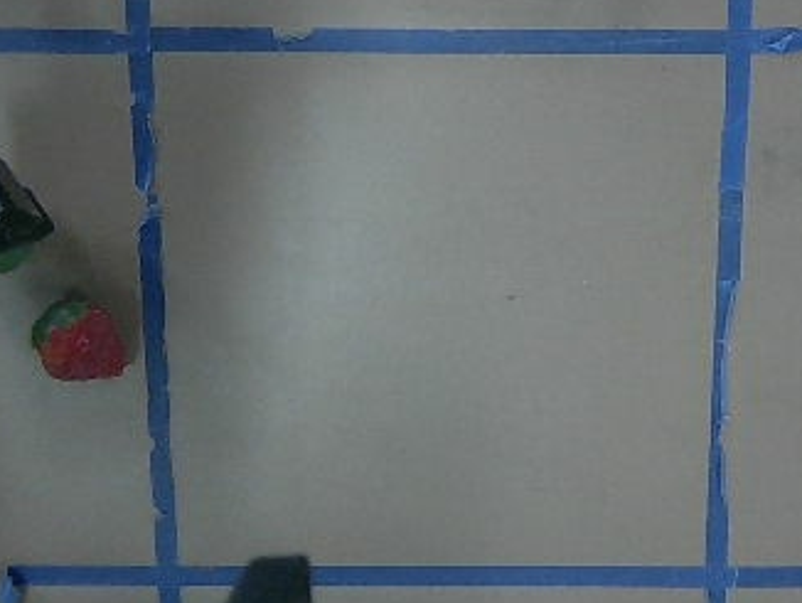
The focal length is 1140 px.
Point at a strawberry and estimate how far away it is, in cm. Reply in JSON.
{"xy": [79, 345], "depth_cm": 45.9}
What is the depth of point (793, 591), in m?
0.509
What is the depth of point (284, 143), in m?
0.472
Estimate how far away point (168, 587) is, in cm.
50.6
